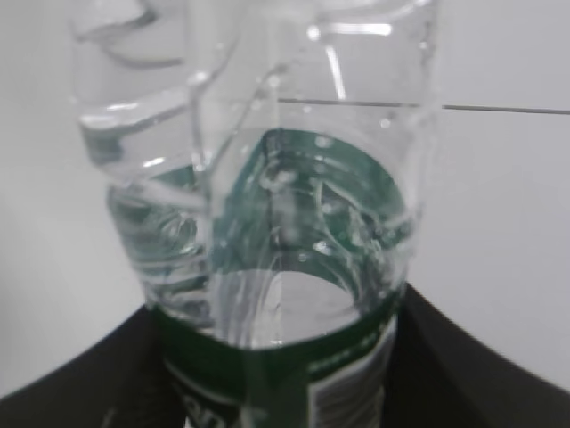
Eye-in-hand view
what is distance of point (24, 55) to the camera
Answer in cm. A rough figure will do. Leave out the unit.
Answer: 23
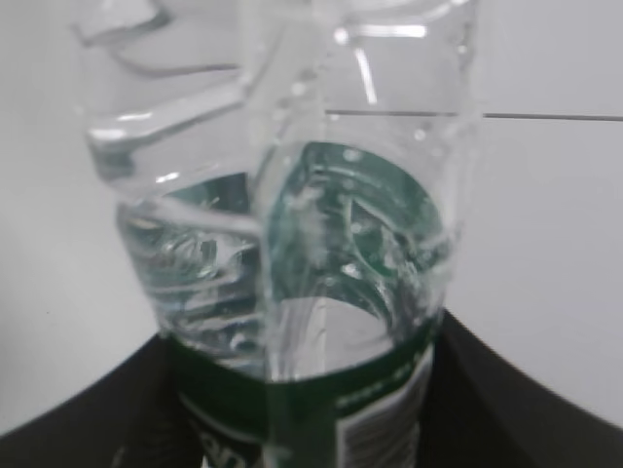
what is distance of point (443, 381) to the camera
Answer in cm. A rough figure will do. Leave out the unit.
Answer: 8
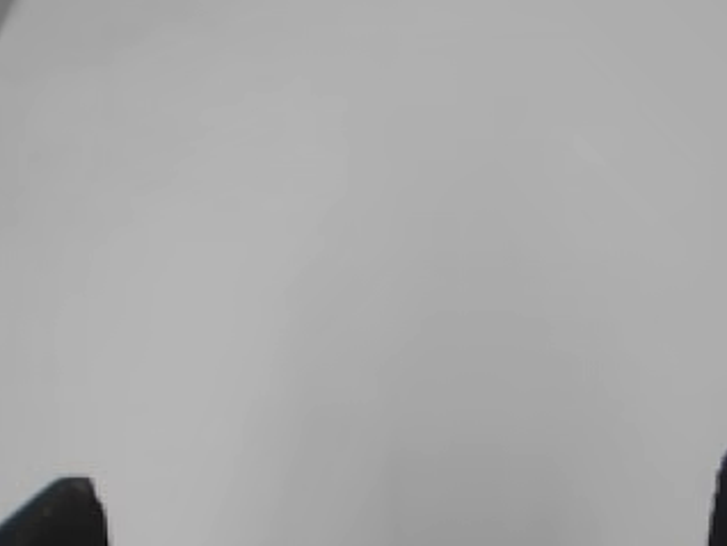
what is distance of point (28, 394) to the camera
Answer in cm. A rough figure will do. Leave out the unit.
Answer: 39
